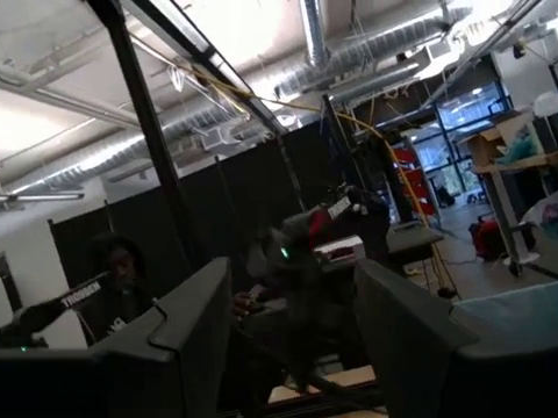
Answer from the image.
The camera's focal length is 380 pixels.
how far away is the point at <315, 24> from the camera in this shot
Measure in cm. Around 384.9 cm.
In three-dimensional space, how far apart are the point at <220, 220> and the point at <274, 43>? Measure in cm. About 249.1 cm, straight-line.
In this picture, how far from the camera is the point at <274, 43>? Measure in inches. Close to 171.2 in.
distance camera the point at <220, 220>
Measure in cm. The point at <220, 220> sits about 290.5 cm away.
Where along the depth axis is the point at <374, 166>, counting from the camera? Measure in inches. Depth: 64.2 in.
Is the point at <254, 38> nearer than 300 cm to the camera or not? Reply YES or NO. NO
